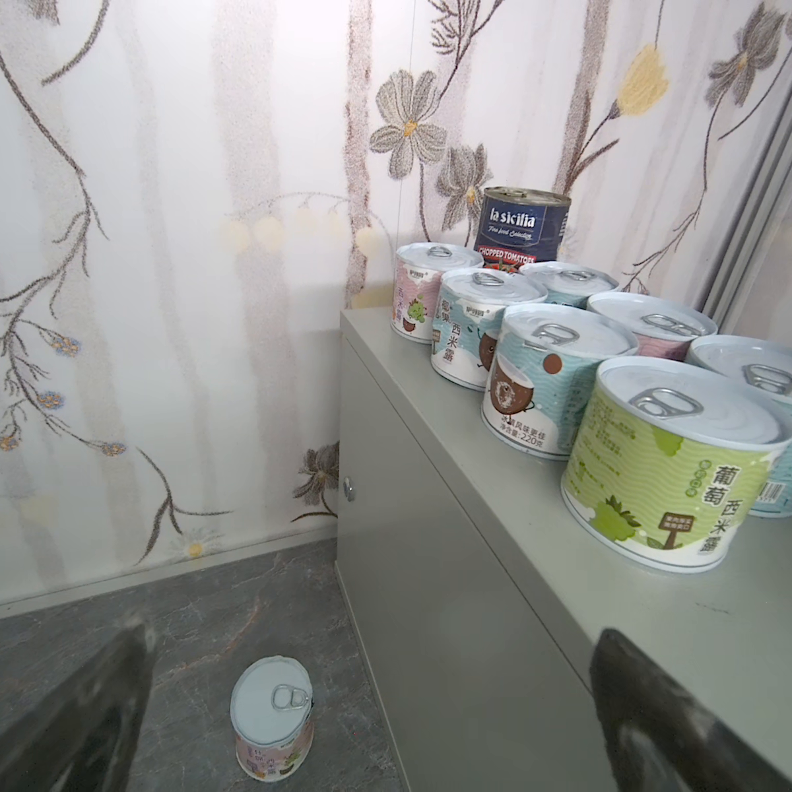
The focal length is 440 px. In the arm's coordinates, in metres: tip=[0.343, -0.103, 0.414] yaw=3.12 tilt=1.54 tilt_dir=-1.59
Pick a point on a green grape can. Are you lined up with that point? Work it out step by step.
Green grape can: at (664, 466)
Spot straight below the gripper: (353, 788)
Error right in the picture ≈ 0.120 m
Error up in the picture ≈ 0.082 m
Picture right, in the arm's axes = (cos(yaw), sin(yaw)) = (cos(3.12), sin(3.12)) = (-1.000, 0.022)
Picture up, in the arm's axes = (-sin(yaw), cos(yaw)) = (-0.022, -1.000)
Move = error right · picture right + error up · picture up = 0.120 · (-1.000, 0.022) + 0.082 · (-0.022, -1.000) = (-0.122, -0.079) m
New position = tip + move = (0.343, -0.103) + (-0.122, -0.079) = (0.221, -0.182) m
Distance to move = √((-0.122)² + (-0.079)²) = 0.145 m
Lined up (within 0.02 m)? 0.145 ≥ 0.02, so no
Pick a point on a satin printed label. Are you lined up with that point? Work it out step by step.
Satin printed label: at (613, 494)
Spot straight below the gripper: (353, 788)
Error right in the picture ≈ 0.111 m
Error up in the picture ≈ 0.091 m
Picture right, in the arm's axes = (cos(yaw), sin(yaw)) = (cos(3.12), sin(3.12)) = (-1.000, 0.022)
Picture up, in the arm's axes = (-sin(yaw), cos(yaw)) = (-0.022, -1.000)
Move = error right · picture right + error up · picture up = 0.111 · (-1.000, 0.022) + 0.091 · (-0.022, -1.000) = (-0.113, -0.089) m
New position = tip + move = (0.343, -0.103) + (-0.113, -0.089) = (0.230, -0.192) m
Distance to move = √((-0.113)² + (-0.089)²) = 0.144 m
Lined up (within 0.02 m)? 0.144 ≥ 0.02, so no
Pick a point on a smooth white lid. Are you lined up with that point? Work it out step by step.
Smooth white lid: at (709, 421)
Spot straight below the gripper: (353, 788)
Error right in the picture ≈ 0.140 m
Error up in the picture ≈ 0.093 m
Picture right, in the arm's axes = (cos(yaw), sin(yaw)) = (cos(3.12), sin(3.12)) = (-1.000, 0.022)
Picture up, in the arm's axes = (-sin(yaw), cos(yaw)) = (-0.022, -1.000)
Move = error right · picture right + error up · picture up = 0.140 · (-1.000, 0.022) + 0.093 · (-0.022, -1.000) = (-0.142, -0.090) m
New position = tip + move = (0.343, -0.103) + (-0.142, -0.090) = (0.201, -0.193) m
Distance to move = √((-0.142)² + (-0.090)²) = 0.168 m
Lined up (within 0.02 m)? 0.168 ≥ 0.02, so no
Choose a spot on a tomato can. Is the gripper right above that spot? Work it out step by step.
Tomato can: at (524, 223)
Spot straight below the gripper: (353, 788)
Error right in the picture ≈ 0.128 m
Error up in the picture ≈ 0.319 m
Picture right, in the arm's axes = (cos(yaw), sin(yaw)) = (cos(3.12), sin(3.12)) = (-1.000, 0.022)
Picture up, in the arm's axes = (-sin(yaw), cos(yaw)) = (-0.022, -1.000)
Move = error right · picture right + error up · picture up = 0.128 · (-1.000, 0.022) + 0.319 · (-0.022, -1.000) = (-0.135, -0.316) m
New position = tip + move = (0.343, -0.103) + (-0.135, -0.316) = (0.208, -0.419) m
Distance to move = √((-0.135)² + (-0.316)²) = 0.344 m
Lined up (within 0.02 m)? 0.344 ≥ 0.02, so no
